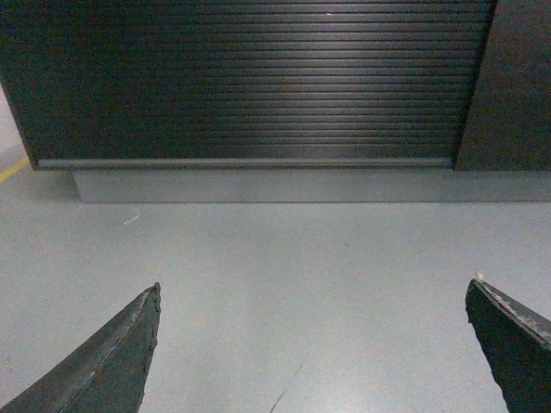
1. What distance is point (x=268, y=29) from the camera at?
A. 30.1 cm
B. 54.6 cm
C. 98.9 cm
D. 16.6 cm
C.
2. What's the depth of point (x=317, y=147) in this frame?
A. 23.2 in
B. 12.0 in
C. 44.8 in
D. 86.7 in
C.
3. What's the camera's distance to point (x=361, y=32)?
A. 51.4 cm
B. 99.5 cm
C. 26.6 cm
B.
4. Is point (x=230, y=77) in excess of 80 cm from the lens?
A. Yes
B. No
A.
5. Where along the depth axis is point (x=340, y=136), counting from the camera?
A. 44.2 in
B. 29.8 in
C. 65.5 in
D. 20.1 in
A.
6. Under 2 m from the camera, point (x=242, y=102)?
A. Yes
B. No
A.
